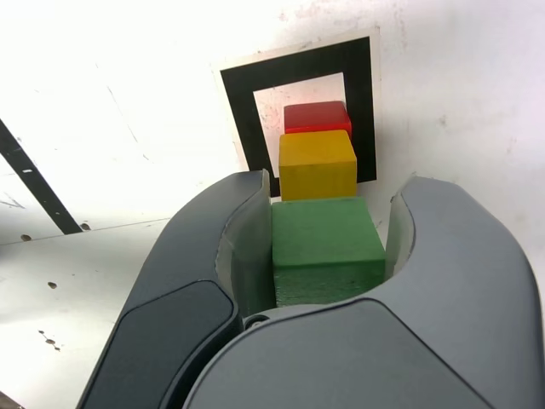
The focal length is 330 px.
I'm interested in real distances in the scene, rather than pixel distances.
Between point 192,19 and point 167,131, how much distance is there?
0.080 m

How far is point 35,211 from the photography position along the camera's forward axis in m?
0.296

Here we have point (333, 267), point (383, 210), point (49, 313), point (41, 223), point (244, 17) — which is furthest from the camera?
point (49, 313)

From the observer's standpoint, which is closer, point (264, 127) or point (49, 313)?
point (264, 127)

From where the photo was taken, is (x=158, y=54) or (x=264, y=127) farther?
(x=264, y=127)

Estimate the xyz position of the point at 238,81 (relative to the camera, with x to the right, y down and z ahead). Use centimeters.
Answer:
(-2.2, -8.4, 22.5)

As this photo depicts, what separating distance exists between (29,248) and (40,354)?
20.4 cm

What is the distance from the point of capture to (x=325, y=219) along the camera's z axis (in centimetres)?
13.5

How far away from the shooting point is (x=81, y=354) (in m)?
0.434

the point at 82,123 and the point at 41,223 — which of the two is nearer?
the point at 82,123

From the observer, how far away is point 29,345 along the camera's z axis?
426 millimetres

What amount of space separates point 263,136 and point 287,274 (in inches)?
5.86

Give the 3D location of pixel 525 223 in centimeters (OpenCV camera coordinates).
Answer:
(22.3, 1.6, 28.7)

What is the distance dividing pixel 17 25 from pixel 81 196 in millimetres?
130

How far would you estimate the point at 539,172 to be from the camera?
0.844ft

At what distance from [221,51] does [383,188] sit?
0.161 m

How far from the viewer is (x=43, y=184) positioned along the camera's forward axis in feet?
0.915

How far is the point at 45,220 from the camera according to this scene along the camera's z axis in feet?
0.989

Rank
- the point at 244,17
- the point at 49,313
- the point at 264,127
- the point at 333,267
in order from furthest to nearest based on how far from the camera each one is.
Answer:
the point at 49,313 → the point at 264,127 → the point at 244,17 → the point at 333,267

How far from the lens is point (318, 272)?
119mm

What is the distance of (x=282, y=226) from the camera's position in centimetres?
13.5

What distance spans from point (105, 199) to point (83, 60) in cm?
11.4

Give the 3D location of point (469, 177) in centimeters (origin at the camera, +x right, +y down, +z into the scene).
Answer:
(15.9, -2.2, 26.2)
